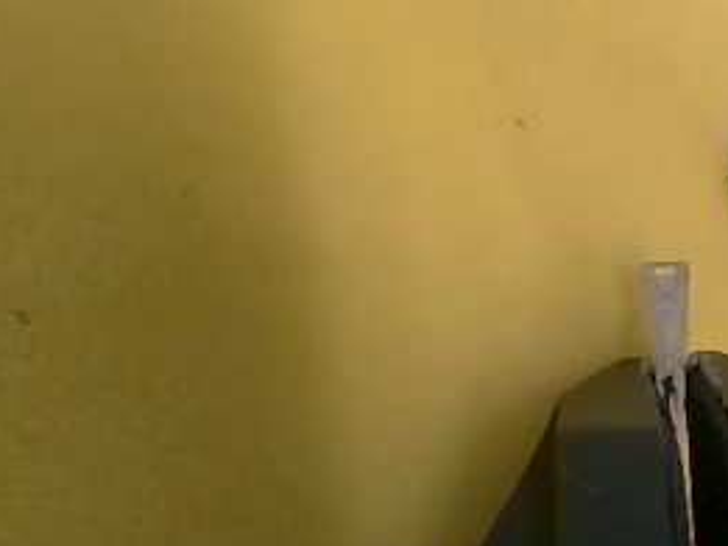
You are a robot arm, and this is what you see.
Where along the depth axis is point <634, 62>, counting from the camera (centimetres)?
about 12.1 centimetres
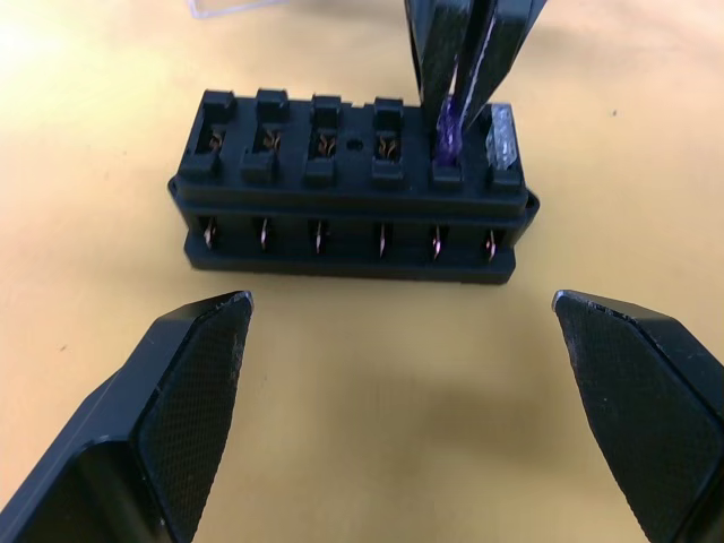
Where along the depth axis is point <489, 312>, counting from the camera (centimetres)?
about 12.0 centimetres
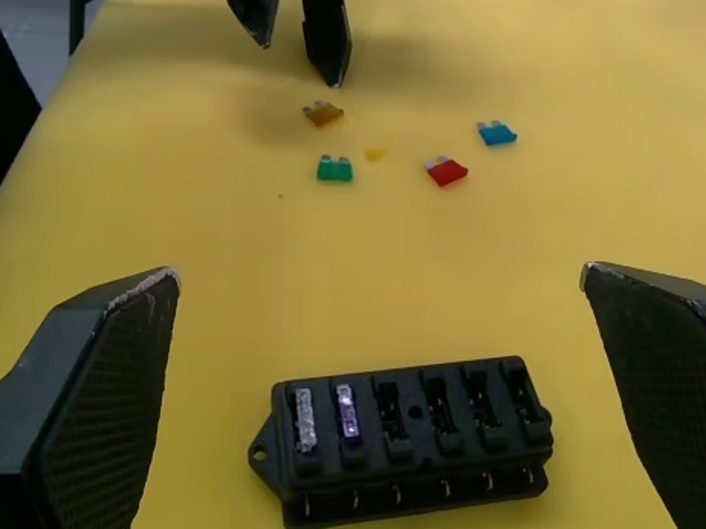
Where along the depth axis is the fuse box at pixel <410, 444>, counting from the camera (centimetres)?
about 20.1 centimetres
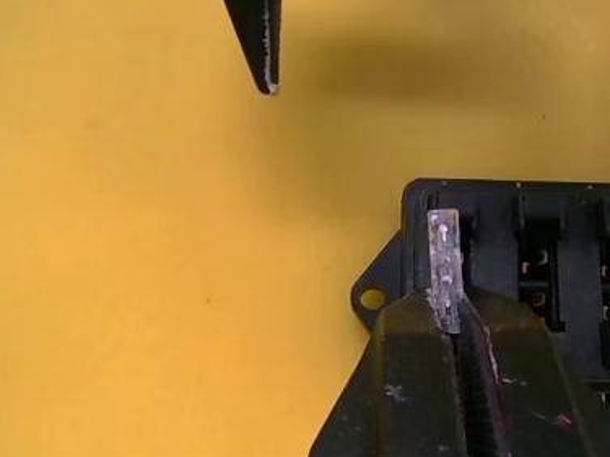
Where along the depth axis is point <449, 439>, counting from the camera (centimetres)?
about 6.1 centimetres
